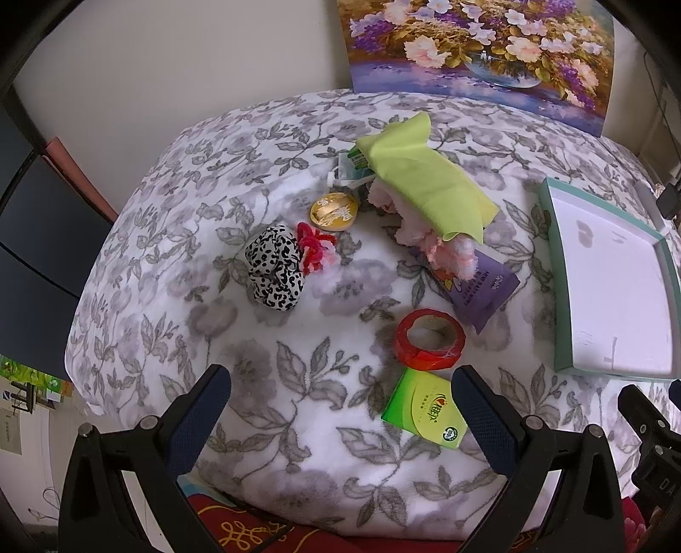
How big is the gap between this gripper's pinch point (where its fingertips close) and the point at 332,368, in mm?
92

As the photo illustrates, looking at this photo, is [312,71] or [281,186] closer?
[281,186]

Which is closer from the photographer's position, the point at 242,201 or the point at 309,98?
the point at 242,201

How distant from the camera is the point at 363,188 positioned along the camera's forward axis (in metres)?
0.300

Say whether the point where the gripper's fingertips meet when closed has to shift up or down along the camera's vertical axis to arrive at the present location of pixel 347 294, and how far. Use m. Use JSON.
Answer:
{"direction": "up", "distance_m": 0.033}

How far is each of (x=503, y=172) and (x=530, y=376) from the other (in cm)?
26.2

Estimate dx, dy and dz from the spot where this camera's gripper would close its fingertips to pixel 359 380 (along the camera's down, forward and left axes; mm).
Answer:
(38, 79, -17)

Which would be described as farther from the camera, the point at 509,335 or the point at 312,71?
the point at 312,71

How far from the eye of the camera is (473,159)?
0.291 m

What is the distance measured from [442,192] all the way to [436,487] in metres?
0.224

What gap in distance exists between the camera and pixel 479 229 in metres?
0.164

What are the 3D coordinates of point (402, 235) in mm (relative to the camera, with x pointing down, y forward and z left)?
(-51, 226, -56)

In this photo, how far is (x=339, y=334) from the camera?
0.229m

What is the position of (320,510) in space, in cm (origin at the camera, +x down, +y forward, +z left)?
(18.4, 16.3, 1.6)

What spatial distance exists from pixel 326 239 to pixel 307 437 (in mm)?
184

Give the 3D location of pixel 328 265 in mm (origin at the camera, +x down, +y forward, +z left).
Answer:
(-27, 261, 10)

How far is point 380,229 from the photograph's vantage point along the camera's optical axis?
26.8cm

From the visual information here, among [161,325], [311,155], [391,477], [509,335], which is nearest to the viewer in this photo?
[391,477]

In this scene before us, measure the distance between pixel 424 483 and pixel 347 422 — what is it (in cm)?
8.4

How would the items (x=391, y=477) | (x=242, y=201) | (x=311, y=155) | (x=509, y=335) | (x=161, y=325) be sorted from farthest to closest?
(x=311, y=155), (x=242, y=201), (x=161, y=325), (x=509, y=335), (x=391, y=477)

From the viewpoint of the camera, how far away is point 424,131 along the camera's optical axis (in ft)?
0.653

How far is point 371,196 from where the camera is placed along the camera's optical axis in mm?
239

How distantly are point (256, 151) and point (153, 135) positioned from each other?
0.600m

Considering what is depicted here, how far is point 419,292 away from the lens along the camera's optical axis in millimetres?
231

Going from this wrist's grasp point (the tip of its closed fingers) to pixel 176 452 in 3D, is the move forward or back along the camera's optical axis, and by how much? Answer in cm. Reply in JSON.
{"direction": "back", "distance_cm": 7.3}

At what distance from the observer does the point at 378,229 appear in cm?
26.8

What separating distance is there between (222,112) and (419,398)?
2.532ft
